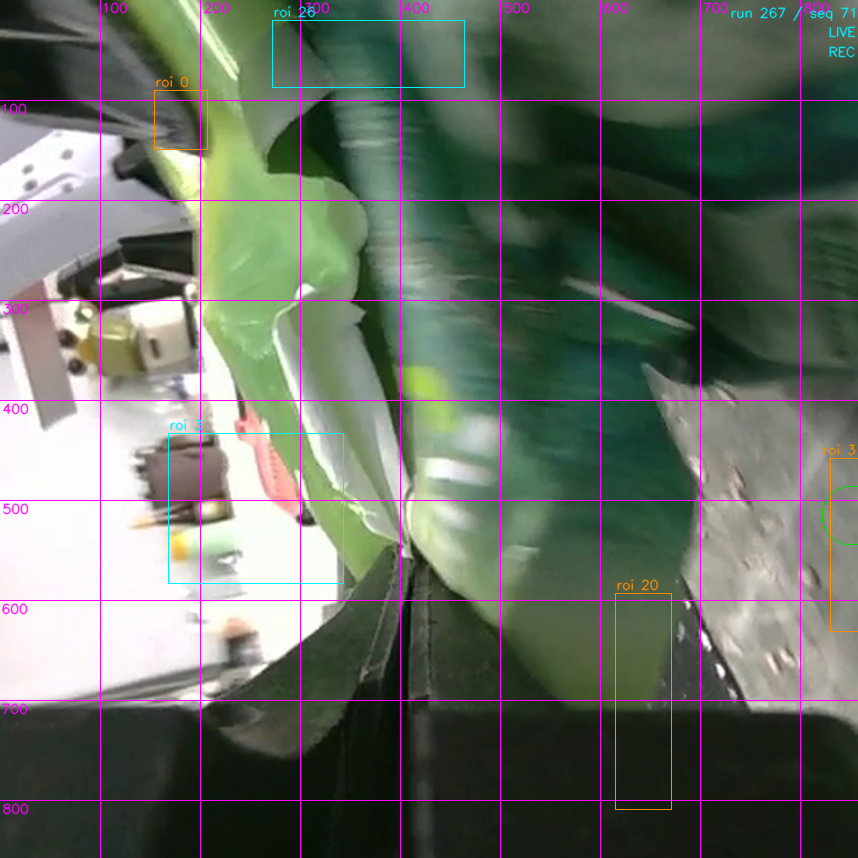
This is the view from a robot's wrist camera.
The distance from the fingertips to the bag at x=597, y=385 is 5.7 centimeters.
